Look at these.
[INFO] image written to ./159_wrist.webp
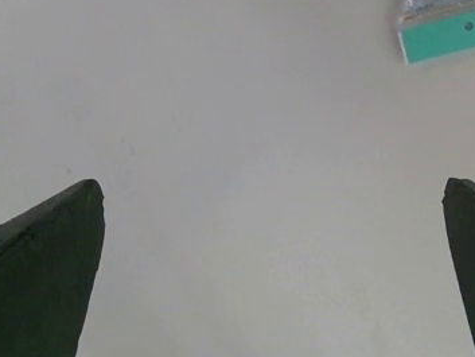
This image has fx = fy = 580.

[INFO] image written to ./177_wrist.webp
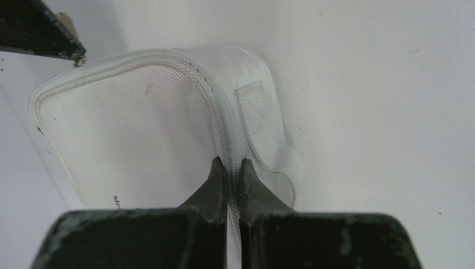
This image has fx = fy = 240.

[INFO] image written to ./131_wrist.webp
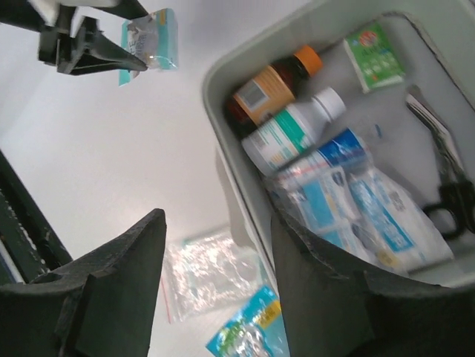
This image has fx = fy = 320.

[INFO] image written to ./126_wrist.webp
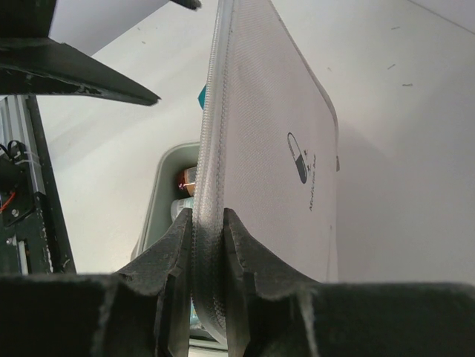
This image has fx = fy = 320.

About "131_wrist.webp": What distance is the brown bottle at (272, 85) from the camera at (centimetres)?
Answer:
31.3 cm
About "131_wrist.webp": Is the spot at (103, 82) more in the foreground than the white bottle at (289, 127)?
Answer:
no
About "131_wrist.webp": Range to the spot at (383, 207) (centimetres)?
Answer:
28.9 cm
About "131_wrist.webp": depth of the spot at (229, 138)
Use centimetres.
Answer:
30.1 cm
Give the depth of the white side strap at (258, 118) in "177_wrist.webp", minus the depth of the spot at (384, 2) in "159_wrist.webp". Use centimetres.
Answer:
-16.9 cm
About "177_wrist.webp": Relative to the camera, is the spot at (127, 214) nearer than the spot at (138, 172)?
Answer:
yes
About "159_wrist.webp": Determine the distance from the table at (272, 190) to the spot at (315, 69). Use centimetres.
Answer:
8.4 cm
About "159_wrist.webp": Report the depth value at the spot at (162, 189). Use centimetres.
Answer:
43.8 cm
